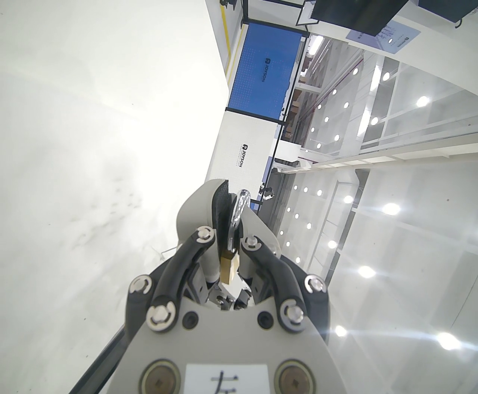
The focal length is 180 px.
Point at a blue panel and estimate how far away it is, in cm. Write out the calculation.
Location: (261, 75)
Opposite edges: (254, 117), (274, 27)
Apparent size = √((274 − 254)² + (117 − 27)²) = 92 px
Real size ≈ 146.4 cm
Depth = focal length × real size ÷ apparent size = 180 × 146.4 ÷ 92 = 286.4 cm
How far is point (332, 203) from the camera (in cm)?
595.6
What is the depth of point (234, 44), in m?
2.817
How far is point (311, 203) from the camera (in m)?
6.807
